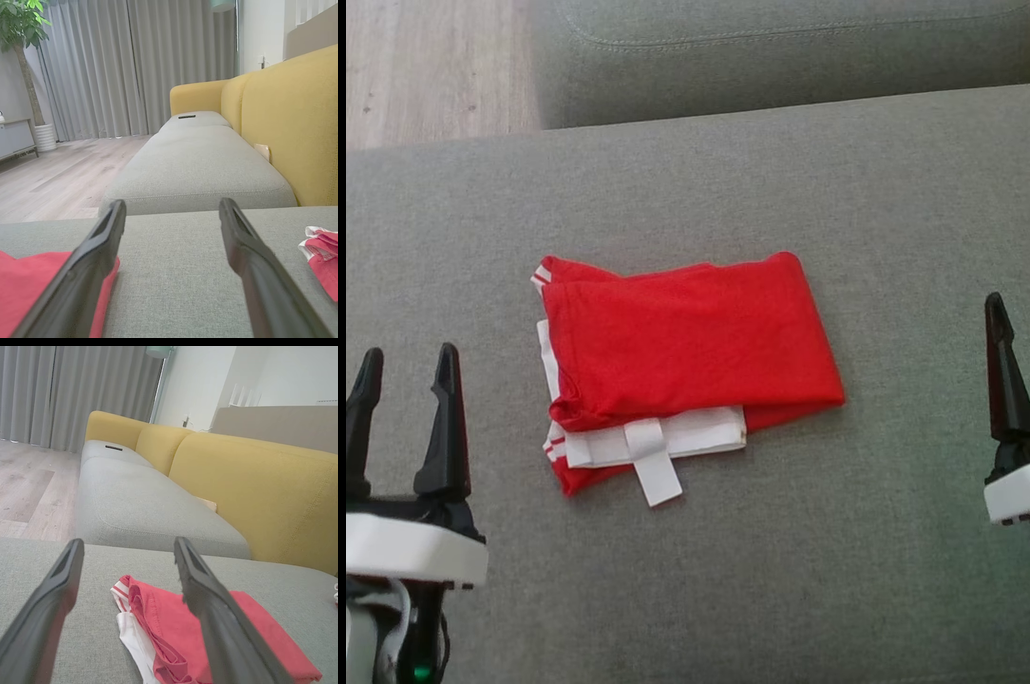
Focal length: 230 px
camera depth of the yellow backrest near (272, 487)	88 cm.
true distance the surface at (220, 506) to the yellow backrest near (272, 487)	28 cm.
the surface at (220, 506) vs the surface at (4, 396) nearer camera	The surface at (220, 506).
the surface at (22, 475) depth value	177 cm.
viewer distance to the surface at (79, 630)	24 cm.
